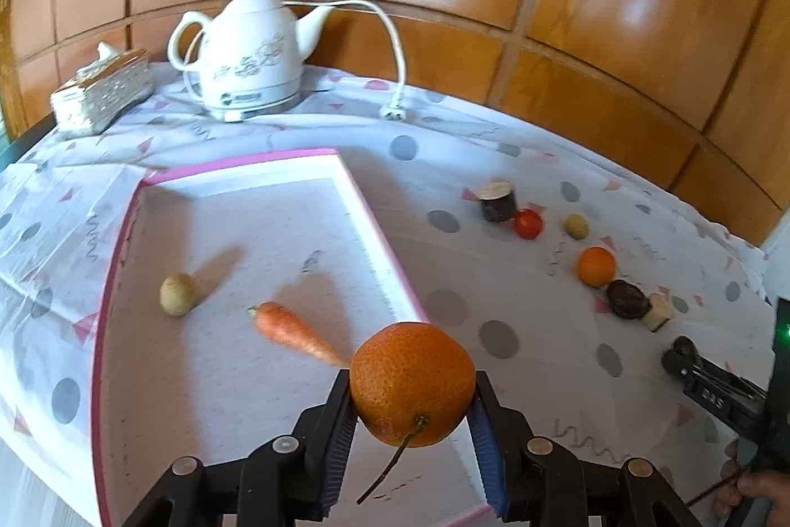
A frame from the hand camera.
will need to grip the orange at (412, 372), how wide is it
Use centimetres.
I'd say 3.8 cm.
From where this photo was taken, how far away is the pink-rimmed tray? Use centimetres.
I'd say 25.1 cm.
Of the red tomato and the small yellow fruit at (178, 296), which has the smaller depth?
The small yellow fruit.
